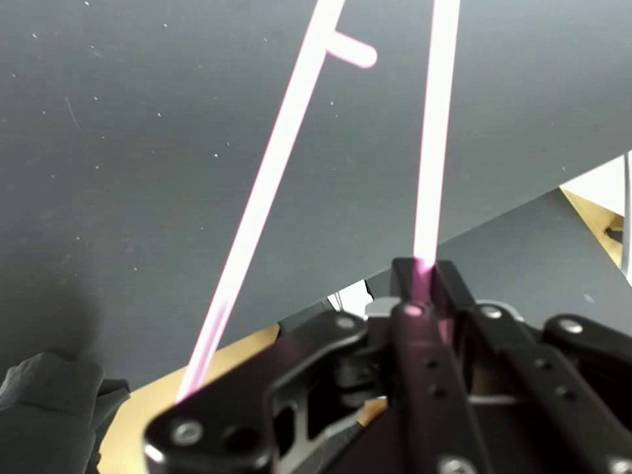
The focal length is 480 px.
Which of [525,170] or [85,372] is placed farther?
[525,170]

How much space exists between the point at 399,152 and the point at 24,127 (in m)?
0.342

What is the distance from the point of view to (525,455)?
0.081 meters

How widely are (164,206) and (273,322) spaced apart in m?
0.187

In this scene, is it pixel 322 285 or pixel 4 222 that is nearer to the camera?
pixel 4 222

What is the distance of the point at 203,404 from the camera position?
0.301 ft

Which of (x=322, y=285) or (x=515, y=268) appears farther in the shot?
(x=515, y=268)

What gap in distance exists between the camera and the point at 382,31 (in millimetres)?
450

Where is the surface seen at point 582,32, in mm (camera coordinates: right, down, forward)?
(290, -223, 515)

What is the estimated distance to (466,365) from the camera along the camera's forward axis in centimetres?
12.8

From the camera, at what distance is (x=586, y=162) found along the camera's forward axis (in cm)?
59.9

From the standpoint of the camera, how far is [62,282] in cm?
46.4

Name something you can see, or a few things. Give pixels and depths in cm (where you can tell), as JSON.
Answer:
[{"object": "pink hanger", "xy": [437, 126]}, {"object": "soft dark sleeve", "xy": [47, 401], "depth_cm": 42.2}]

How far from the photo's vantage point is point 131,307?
497 mm

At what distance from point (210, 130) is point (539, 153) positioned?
0.385m

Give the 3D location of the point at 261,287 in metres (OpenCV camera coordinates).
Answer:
(-0.059, 0.056, 0.535)

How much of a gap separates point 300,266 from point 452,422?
0.463 meters

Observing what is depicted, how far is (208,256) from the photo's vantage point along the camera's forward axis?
49.9 centimetres
